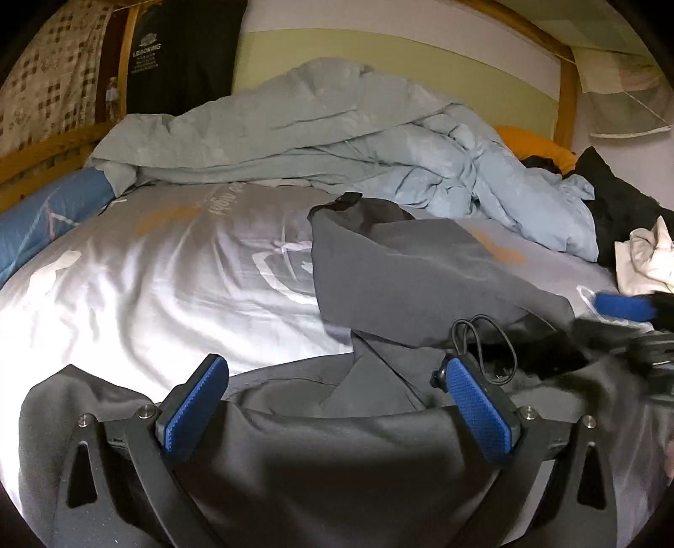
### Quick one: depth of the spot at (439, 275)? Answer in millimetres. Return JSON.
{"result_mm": 170}

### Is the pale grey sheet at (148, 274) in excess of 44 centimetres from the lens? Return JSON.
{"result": false}

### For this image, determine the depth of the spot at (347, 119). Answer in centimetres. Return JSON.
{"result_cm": 51.6}

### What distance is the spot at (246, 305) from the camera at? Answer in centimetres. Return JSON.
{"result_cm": 23.0}

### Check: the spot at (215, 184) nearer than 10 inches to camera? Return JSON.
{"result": false}

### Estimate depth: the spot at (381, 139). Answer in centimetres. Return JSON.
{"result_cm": 53.3}

